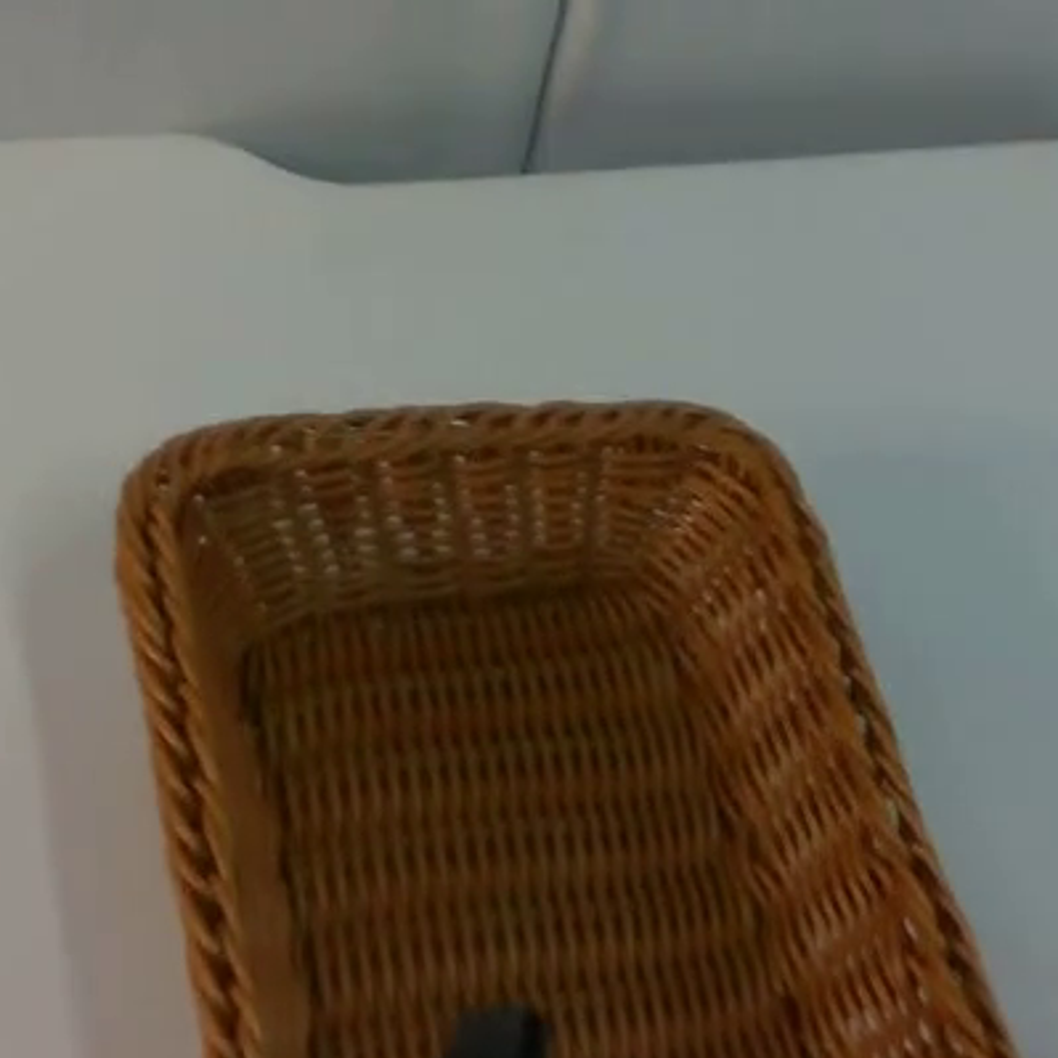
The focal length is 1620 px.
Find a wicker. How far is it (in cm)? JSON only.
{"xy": [521, 727], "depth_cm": 46.5}
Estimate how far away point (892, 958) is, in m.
0.41
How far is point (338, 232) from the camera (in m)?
0.57
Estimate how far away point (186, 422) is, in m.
0.51
